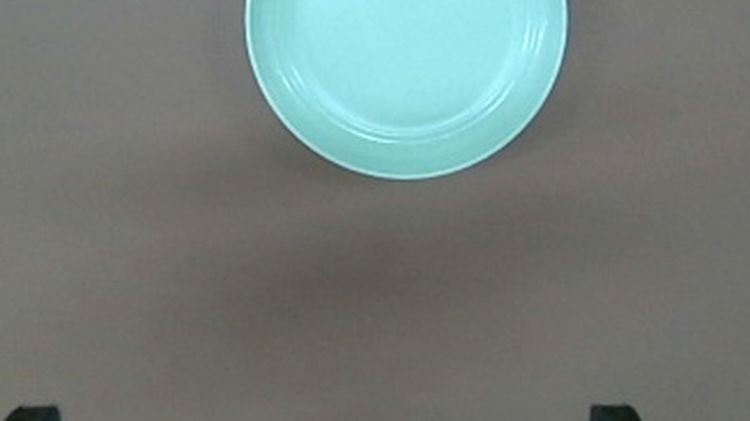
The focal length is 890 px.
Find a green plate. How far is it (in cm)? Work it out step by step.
Pixel: (406, 8)
Edges: (247, 19), (564, 19)
Size in the image = 564 − 247 = 317 px
Physical size ≈ 19.5 cm
Distance = focal length × physical size / size in the image = 890 × 19.5 / 317 = 54.7 cm
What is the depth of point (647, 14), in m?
0.575
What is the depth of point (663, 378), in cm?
62.0
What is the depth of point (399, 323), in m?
0.608
